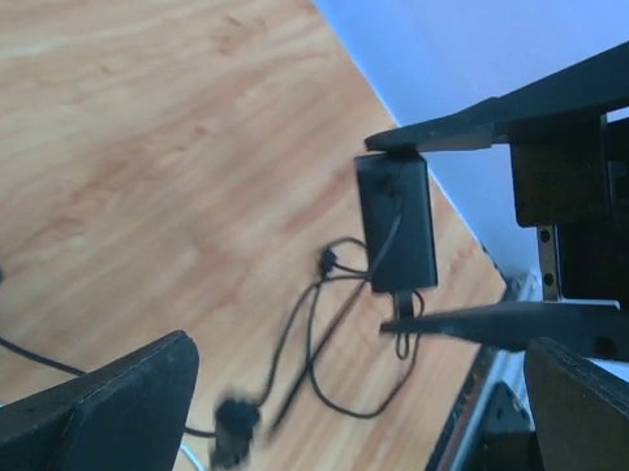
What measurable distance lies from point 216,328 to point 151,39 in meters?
0.250

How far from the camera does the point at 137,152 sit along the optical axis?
0.444 m

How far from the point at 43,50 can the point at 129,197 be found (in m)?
0.119

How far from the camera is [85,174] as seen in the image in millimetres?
411

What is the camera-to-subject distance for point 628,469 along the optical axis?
0.083 meters

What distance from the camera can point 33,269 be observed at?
14.38 inches

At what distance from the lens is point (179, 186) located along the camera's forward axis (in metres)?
0.458

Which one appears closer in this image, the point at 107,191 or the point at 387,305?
the point at 107,191

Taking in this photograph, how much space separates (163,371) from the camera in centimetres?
12.4

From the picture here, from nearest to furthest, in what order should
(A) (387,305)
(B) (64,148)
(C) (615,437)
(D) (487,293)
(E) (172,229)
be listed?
(C) (615,437), (B) (64,148), (E) (172,229), (A) (387,305), (D) (487,293)

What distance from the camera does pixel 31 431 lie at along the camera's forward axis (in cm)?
7.9

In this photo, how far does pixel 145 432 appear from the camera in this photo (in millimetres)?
114

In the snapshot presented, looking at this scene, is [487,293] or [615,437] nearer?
[615,437]

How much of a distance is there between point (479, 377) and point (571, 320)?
46.7cm

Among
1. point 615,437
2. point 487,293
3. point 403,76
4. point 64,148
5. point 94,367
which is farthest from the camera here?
point 403,76

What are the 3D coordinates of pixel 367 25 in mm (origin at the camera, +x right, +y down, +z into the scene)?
(70, -270, 736)

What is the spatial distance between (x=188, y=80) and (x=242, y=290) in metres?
0.190

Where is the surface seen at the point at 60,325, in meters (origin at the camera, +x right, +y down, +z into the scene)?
(-0.158, 0.057, 0.362)

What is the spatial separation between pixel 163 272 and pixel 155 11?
0.238 m

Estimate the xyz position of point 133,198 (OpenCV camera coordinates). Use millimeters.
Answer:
(-132, -27, 428)

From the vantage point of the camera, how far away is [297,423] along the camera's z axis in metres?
0.447

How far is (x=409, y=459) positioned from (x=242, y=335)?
208 mm

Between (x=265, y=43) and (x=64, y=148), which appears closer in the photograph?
(x=64, y=148)
